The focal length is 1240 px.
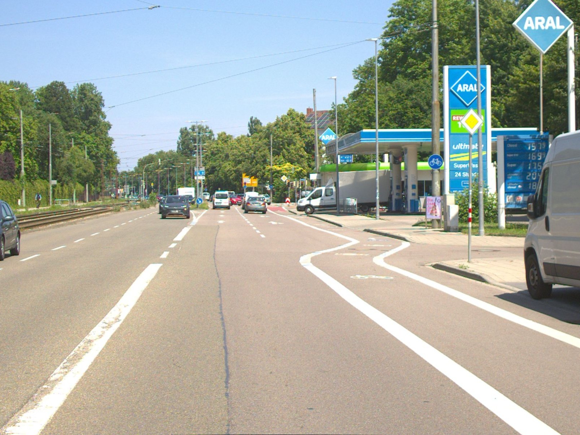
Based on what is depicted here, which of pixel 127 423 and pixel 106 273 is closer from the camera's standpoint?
pixel 127 423

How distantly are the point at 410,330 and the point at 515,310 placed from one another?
3.07m

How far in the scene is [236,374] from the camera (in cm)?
1024

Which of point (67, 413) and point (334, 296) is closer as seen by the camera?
point (67, 413)

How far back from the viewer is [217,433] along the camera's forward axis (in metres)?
7.85

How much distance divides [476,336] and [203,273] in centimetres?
982

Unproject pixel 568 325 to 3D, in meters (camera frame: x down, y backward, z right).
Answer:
(1.26, -14.69, 3.28)

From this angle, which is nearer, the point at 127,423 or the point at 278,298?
the point at 127,423

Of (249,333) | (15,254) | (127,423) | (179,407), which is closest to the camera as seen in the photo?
(127,423)

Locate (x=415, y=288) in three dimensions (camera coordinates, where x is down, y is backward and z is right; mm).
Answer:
(1114, -19821, 1996)

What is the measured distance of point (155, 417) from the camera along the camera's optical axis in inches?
333

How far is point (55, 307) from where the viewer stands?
648 inches

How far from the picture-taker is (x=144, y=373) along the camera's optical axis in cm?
1048

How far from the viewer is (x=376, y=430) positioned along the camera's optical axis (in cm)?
800

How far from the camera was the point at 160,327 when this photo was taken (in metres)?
13.9

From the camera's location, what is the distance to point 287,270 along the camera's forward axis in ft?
77.4

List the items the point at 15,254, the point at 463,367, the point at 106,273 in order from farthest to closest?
the point at 15,254, the point at 106,273, the point at 463,367

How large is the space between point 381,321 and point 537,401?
5.65 m

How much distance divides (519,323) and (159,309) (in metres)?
4.53

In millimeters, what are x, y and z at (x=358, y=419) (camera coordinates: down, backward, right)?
(1351, -8355, 462)

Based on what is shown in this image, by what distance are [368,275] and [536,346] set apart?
10288 millimetres

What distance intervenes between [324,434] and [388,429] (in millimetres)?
429

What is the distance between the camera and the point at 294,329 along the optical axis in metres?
13.9
